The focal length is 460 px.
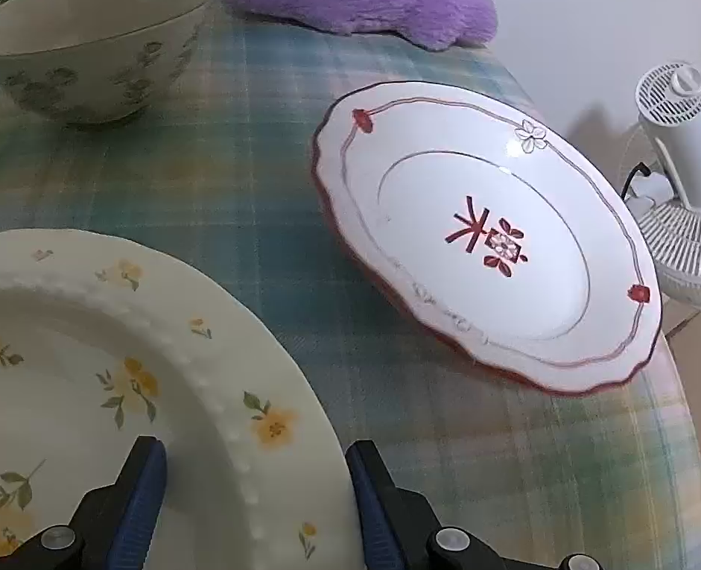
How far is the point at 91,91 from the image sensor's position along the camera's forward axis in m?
0.16

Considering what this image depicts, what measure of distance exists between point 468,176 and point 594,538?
179mm

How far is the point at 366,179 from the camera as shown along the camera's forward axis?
195 mm

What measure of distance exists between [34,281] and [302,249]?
0.342 feet

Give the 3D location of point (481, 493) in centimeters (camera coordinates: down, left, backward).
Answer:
(7.1, -4.9, -14.6)

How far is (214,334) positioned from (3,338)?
0.237 ft

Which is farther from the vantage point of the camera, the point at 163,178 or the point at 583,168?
the point at 583,168

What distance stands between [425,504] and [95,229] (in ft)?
0.54

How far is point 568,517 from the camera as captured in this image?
0.483 ft

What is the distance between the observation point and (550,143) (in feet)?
0.78

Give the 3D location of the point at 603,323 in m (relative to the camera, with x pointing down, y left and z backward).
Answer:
(0.013, -0.115, -0.183)

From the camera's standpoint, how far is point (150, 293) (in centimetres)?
12.3

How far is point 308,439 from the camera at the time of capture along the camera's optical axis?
10.6 cm

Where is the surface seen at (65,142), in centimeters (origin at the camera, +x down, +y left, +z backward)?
(-7.9, 14.3, -19.8)

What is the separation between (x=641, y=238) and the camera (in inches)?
8.16

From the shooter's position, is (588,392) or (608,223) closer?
(588,392)

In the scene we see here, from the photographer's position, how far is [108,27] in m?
0.21

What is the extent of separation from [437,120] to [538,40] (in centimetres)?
34.2

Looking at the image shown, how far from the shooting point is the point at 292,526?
0.09 m

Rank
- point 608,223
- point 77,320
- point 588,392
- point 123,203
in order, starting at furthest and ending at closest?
point 608,223, point 123,203, point 588,392, point 77,320

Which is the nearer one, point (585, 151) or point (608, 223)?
point (608, 223)

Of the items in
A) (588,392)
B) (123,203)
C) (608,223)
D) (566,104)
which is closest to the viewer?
(588,392)

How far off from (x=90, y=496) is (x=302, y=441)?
0.168ft
